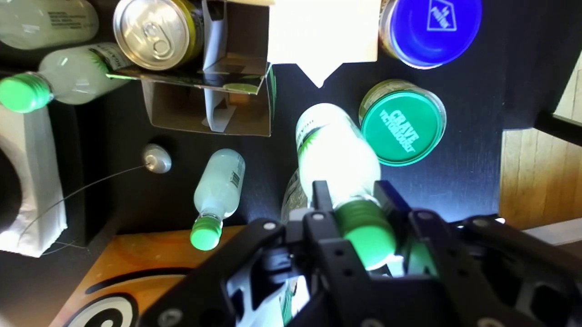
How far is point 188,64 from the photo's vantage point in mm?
276

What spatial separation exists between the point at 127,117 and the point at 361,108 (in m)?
0.292

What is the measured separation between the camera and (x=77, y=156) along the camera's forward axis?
15.62 inches

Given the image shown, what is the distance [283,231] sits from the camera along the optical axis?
12.5 centimetres

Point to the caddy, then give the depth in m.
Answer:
(241, 114), 0.362 m

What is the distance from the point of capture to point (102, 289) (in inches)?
14.73

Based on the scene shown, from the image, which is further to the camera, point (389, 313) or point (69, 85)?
point (69, 85)

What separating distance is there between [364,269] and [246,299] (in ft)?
0.127

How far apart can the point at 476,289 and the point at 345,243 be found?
0.036 metres

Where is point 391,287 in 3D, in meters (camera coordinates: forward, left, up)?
(0.092, -0.027, -0.034)

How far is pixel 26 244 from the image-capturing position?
373 millimetres

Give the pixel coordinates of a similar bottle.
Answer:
[220,182]

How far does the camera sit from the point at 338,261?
9.4cm

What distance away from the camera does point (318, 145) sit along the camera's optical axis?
0.679 feet

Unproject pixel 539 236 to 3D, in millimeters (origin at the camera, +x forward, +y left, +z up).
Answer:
(1445, -1062, -308)

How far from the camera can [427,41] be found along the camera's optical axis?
331mm

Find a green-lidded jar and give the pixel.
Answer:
[405,126]

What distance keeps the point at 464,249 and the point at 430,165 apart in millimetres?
398

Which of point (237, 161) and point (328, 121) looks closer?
point (328, 121)

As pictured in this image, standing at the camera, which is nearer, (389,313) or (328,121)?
(389,313)

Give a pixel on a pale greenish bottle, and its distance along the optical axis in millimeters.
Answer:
(337, 154), 193 millimeters

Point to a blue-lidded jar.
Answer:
[437,27]
